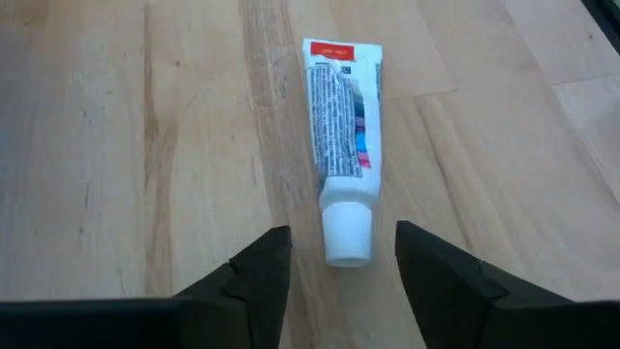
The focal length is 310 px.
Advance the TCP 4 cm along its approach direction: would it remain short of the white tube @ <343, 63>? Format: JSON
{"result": true}
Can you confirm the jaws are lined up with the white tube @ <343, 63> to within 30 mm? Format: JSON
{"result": false}
